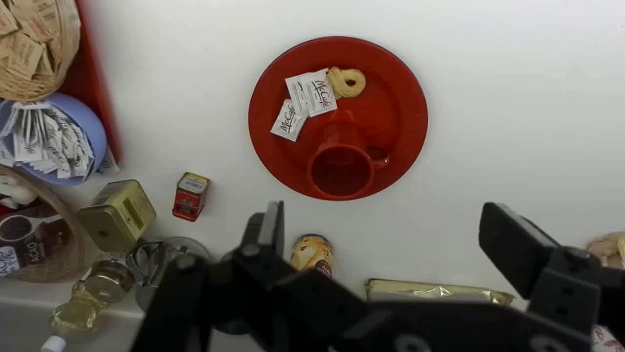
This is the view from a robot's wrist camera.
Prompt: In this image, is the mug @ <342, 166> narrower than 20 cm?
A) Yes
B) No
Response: A

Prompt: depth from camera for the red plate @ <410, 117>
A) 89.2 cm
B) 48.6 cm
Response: B

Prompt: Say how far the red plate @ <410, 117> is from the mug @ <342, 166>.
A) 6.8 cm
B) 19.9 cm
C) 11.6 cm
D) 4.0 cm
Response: C

